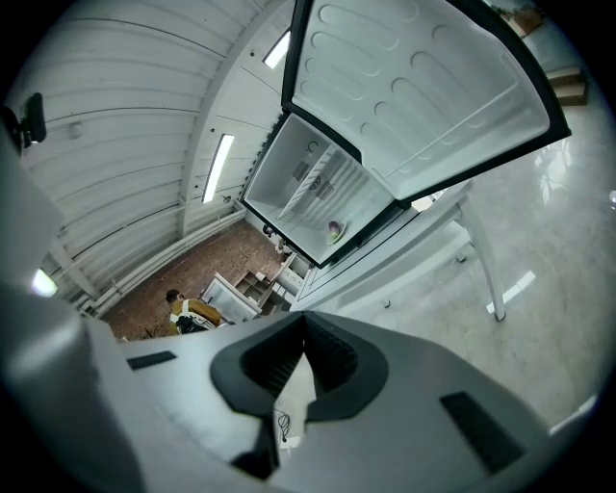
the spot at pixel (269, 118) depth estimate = 2.34m
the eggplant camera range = 0.62m
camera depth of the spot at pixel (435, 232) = 0.31m
